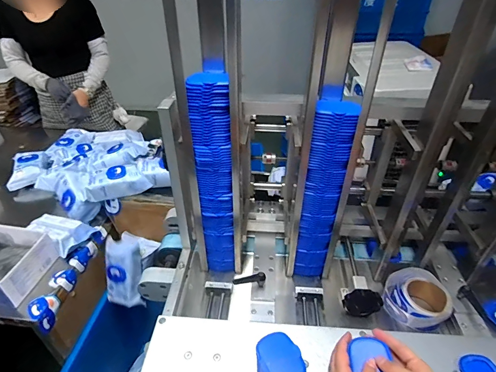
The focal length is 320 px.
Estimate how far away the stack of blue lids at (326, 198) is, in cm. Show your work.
Edges: (339, 101), (305, 276)
Real size ≈ 35.6 cm
Apparent size = √((339 − 305)² + (276 − 101)²) = 178 px
Distance = focal length × real size / apparent size = 320 × 35.6 / 178 = 64.0 cm
